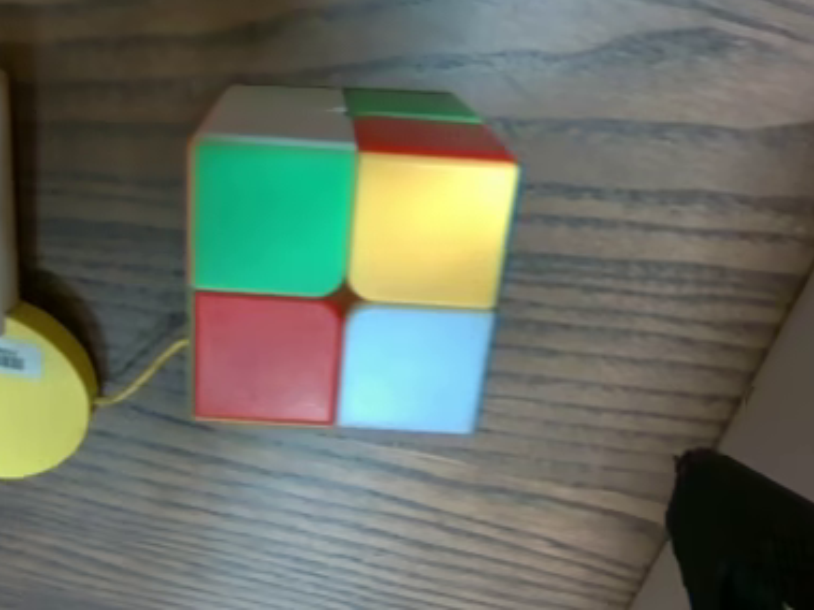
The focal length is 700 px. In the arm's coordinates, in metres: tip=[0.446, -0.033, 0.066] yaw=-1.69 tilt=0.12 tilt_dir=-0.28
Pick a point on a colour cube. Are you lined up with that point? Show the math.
Colour cube: pixel (351, 258)
Going straight down, the gripper lands at: (326, 388)
Offset right in the image ≈ 0.003 m
Offset up in the image ≈ 0.023 m
Image right, in the arm's axes = (cos(yaw), sin(yaw)) = (cos(-1.69), sin(-1.69)) = (-0.119, -0.993)
Image up, in the arm's axes = (-sin(yaw), cos(yaw)) = (0.993, -0.119)
Move = offset right × image right + offset up × image up = 0.003 × (-0.119, -0.993) + 0.023 × (0.993, -0.119) = (0.022, -0.006) m
Goal = tip + move = (0.446, -0.033) + (0.022, -0.006) = (0.468, -0.039) m
Length of the move = √(0.022² + (-0.006)²) = 0.023 m
Lined up (within 0.02 m)? 0.023 ≥ 0.02, so no
